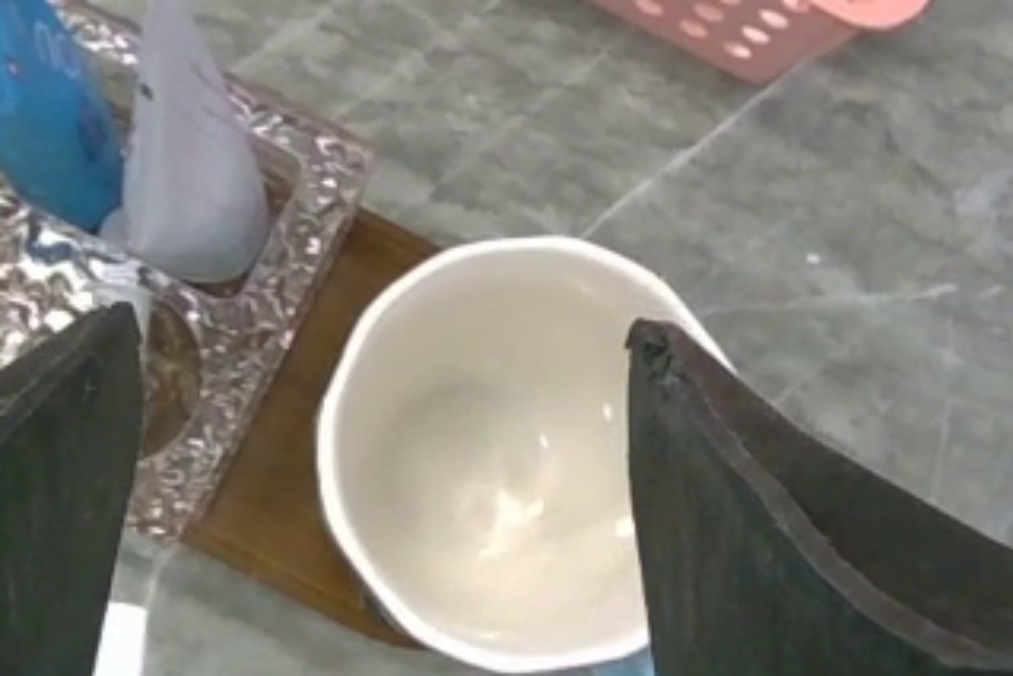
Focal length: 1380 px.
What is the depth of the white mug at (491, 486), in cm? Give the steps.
Physical span ≈ 7.9 cm
Edges: (455, 656), (544, 240)
Span in pixels = √((544 − 455)² + (656 − 240)²) = 425 px
Depth = focal length × physical span / span in pixels = 1380 × 7.9 / 425 = 25.7 cm
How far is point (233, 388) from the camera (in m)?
0.288
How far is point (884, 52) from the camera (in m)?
0.445
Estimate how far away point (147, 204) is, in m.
0.222
